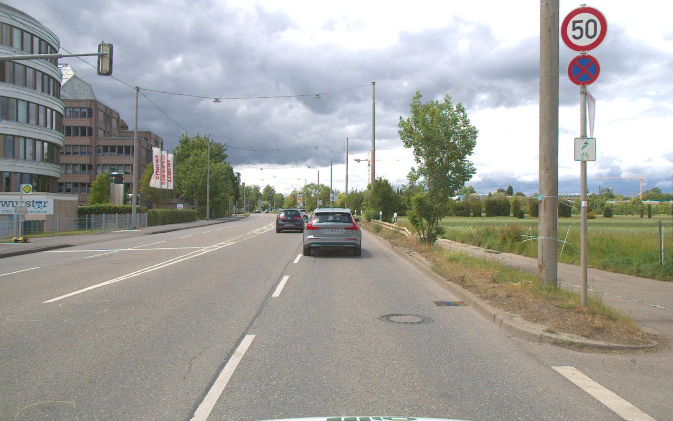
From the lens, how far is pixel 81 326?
735 cm

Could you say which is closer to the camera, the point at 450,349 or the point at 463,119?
the point at 450,349

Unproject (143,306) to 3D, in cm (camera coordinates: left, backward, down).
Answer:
(309, -879, 146)

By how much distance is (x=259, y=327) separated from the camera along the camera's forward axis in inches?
292

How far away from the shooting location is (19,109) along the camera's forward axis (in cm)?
5614

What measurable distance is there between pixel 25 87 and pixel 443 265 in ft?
189

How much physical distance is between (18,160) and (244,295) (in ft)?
183

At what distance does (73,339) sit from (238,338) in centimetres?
192

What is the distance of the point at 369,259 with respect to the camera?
17.3 metres

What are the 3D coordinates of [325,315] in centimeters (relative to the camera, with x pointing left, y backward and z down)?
(25, -833, 152)

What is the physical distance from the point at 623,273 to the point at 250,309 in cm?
1451

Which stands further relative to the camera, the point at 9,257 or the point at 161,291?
the point at 9,257

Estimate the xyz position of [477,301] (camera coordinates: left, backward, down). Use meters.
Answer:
(-2.12, -8.87, 1.40)

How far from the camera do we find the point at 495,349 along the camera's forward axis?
6.52 metres

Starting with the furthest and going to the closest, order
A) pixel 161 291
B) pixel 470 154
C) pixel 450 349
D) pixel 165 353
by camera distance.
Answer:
pixel 470 154 → pixel 161 291 → pixel 450 349 → pixel 165 353

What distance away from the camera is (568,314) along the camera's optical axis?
7.31 meters

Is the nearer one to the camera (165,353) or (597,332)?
(165,353)

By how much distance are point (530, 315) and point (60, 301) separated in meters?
7.32

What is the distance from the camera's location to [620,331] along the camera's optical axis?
6.87 m

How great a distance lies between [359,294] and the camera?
403 inches

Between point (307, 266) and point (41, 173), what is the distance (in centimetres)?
5410

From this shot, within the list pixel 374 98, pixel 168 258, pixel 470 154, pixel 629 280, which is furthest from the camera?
pixel 374 98

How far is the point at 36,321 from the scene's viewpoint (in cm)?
759
